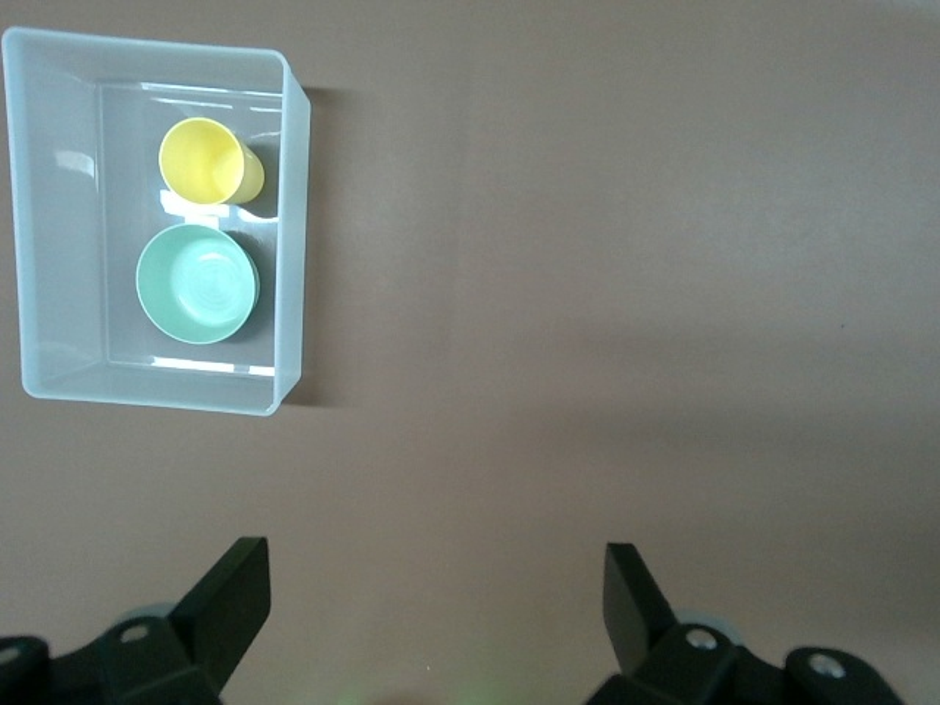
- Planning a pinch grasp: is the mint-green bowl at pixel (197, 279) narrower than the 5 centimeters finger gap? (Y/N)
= N.
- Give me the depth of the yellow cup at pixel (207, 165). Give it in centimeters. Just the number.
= 56.2
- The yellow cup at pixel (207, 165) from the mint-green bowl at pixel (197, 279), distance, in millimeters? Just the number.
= 120
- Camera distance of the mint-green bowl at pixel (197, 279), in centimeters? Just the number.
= 60.4
